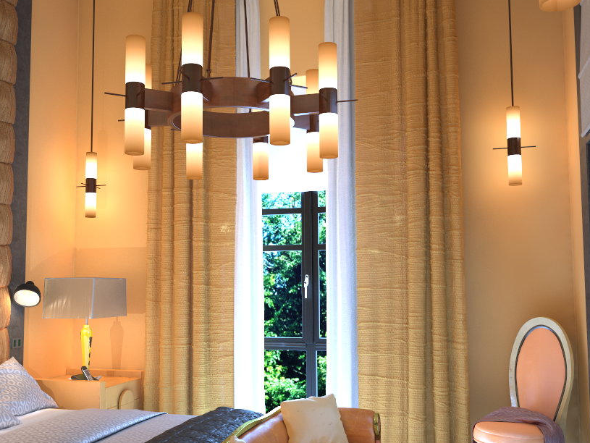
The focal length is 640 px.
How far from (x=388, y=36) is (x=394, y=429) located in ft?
9.28

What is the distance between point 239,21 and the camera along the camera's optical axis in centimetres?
512

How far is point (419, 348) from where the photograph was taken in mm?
4416

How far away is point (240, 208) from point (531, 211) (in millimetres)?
2097

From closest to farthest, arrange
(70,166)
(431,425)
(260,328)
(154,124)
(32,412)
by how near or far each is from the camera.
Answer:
1. (154,124)
2. (32,412)
3. (431,425)
4. (260,328)
5. (70,166)

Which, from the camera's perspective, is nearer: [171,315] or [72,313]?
[72,313]

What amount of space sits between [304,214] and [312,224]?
0.10 metres

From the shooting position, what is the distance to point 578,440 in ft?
14.2

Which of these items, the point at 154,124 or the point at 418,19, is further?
the point at 418,19

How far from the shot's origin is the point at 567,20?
450 centimetres

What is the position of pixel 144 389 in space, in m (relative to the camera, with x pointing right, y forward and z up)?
(-1.17, 4.92, -1.31)

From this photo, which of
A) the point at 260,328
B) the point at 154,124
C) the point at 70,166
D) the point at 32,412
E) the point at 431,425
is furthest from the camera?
the point at 70,166

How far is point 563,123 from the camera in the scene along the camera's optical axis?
14.9ft

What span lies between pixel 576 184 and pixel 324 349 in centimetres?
218

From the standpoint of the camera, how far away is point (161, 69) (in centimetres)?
520

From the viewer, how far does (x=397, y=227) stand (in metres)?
4.63

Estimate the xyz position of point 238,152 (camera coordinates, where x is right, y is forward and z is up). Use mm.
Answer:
(-438, 4975, 535)

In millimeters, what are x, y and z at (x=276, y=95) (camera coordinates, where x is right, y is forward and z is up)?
(-76, 2676, 520)

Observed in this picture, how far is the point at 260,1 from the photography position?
205 inches

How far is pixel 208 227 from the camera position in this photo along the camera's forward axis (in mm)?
4977

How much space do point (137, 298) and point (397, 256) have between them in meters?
2.15

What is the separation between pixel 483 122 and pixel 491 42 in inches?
23.2

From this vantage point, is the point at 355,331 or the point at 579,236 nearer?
the point at 579,236
